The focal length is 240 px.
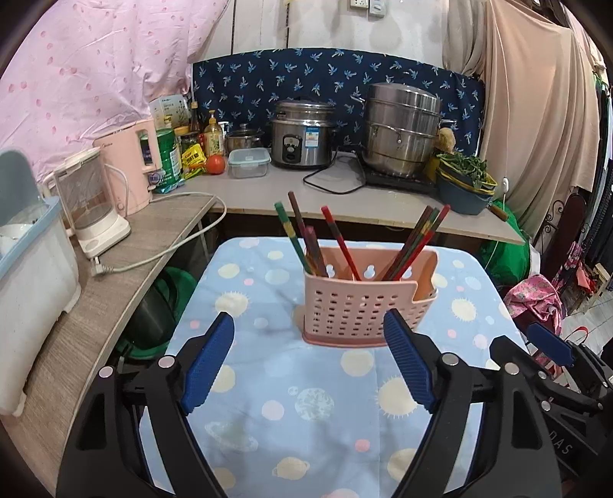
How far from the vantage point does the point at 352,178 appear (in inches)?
32.30

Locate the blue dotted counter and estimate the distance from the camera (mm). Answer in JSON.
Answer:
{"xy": [307, 402], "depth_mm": 268}

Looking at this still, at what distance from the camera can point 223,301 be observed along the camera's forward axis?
40.5 cm

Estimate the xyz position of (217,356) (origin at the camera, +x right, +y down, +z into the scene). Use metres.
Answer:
(-0.038, 0.045, 0.087)

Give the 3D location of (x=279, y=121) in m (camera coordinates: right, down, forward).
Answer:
(-0.098, -0.453, 0.750)

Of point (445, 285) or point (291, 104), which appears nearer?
point (445, 285)

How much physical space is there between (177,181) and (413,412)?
87.2 cm

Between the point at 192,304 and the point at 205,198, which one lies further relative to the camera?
the point at 205,198

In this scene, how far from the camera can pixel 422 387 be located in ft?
0.214

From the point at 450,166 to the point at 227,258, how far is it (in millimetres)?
715

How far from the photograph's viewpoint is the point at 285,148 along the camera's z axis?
787 mm

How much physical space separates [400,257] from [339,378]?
0.190 metres

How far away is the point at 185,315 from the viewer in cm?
37.4

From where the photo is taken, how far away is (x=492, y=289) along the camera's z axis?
0.436 m

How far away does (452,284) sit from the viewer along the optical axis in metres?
0.450

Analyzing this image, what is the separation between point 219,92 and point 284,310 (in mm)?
1081

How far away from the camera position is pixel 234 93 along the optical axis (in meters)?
0.916

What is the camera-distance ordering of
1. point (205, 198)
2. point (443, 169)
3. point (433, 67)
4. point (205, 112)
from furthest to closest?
point (205, 112) > point (433, 67) > point (443, 169) > point (205, 198)
